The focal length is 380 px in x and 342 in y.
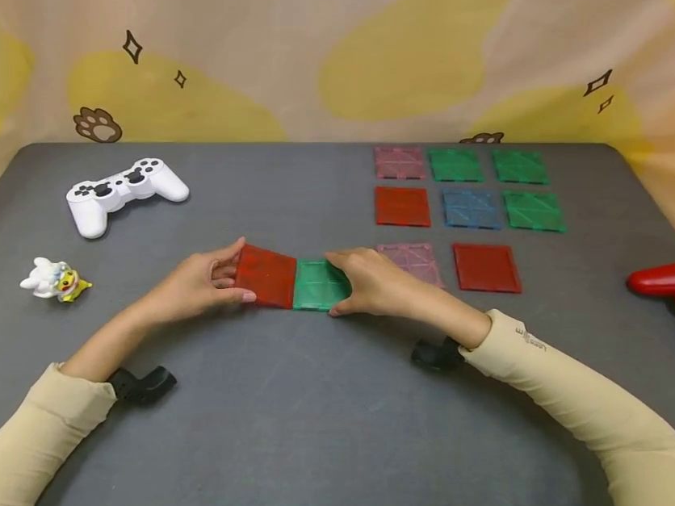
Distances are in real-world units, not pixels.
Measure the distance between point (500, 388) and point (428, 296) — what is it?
151 millimetres

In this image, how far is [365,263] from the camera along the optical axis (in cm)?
40.5

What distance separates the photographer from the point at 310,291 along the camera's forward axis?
0.476m

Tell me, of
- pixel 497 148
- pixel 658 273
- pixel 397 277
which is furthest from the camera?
pixel 497 148

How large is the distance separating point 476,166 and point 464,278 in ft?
0.770

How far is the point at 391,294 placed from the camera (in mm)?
379

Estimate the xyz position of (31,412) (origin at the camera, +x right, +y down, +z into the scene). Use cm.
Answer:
(-25.5, 14.8, 30.8)

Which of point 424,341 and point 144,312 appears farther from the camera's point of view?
point 424,341

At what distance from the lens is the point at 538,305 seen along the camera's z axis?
491 mm

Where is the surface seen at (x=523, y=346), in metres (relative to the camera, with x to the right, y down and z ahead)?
(0.160, 0.090, 0.347)

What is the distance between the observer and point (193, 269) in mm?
388

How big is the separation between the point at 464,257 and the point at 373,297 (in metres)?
0.195

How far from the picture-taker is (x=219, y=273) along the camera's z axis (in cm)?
44.2

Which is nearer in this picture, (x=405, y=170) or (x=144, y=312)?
(x=144, y=312)

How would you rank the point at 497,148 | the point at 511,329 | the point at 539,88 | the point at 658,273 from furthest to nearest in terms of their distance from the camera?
1. the point at 497,148
2. the point at 539,88
3. the point at 658,273
4. the point at 511,329

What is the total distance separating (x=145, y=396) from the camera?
0.368 m

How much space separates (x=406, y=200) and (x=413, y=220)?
1.63 inches

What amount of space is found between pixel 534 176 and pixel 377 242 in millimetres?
295

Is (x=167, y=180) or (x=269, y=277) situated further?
(x=167, y=180)

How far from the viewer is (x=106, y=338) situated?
335 millimetres

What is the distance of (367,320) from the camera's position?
46.3 cm

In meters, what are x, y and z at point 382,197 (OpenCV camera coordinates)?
(0.066, -0.093, 0.574)

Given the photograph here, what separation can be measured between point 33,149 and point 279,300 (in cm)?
51.4
